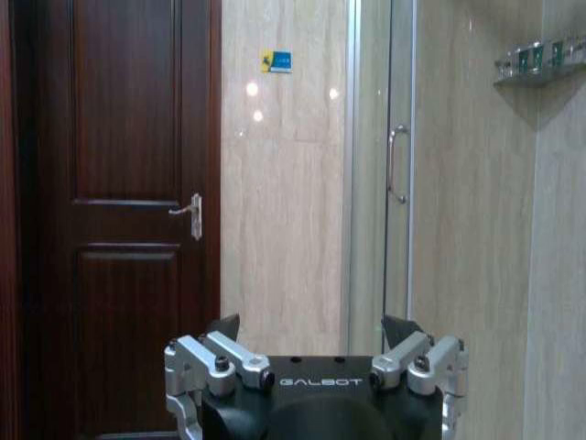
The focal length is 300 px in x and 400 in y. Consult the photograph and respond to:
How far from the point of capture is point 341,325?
1252mm

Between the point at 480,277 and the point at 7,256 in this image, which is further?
the point at 480,277

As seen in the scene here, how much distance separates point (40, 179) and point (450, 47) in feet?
5.92

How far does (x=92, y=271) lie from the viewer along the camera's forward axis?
1266 millimetres

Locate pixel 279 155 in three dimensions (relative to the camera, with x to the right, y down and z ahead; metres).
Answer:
(-0.070, -0.216, 1.244)

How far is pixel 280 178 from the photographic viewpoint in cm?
124.7

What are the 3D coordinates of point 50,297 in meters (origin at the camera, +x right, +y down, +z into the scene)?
(-1.044, 0.234, 1.248)

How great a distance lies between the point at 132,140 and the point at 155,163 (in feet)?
0.39

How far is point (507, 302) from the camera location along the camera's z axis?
135.5cm

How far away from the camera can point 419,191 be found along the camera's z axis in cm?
129.2

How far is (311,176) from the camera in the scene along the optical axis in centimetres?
126.1

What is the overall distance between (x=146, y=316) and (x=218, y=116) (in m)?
0.73

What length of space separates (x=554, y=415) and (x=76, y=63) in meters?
2.26

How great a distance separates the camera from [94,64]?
124.9cm

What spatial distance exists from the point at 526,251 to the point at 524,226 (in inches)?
3.37

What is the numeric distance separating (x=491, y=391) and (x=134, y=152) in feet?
5.88

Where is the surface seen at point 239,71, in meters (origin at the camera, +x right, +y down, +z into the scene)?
(-0.235, -0.470, 1.220)

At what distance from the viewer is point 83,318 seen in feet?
4.16

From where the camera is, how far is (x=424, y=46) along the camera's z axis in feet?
4.24
